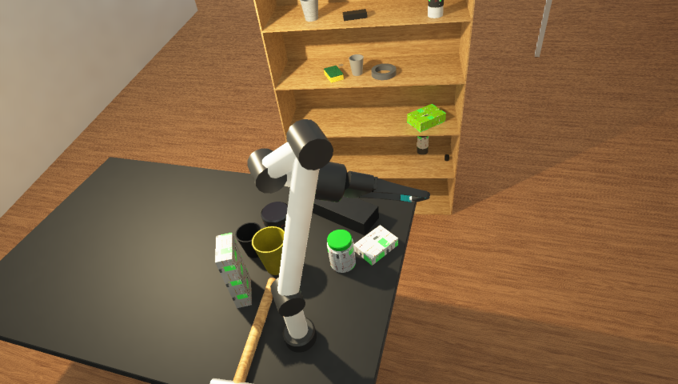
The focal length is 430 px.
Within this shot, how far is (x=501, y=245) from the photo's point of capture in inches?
85.13

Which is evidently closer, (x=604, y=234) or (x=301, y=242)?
(x=301, y=242)

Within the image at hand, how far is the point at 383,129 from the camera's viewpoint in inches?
81.95

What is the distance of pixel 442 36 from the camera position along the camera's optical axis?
1.967 m

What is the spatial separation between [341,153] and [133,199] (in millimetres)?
1248

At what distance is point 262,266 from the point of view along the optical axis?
1.140 m

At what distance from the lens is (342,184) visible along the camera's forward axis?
75.2 centimetres

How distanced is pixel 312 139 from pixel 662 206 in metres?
2.377

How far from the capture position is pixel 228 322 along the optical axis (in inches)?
40.35

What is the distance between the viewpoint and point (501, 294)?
1.955 m

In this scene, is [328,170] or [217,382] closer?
[328,170]

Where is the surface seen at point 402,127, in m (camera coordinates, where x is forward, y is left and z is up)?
(2.075, -0.308, 0.312)

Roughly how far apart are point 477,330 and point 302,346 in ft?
3.817

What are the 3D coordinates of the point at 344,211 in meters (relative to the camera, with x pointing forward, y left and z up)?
(1.191, -0.014, -0.055)

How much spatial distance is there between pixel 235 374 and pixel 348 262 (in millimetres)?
361

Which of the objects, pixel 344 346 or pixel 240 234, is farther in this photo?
pixel 240 234

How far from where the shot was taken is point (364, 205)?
3.943 feet
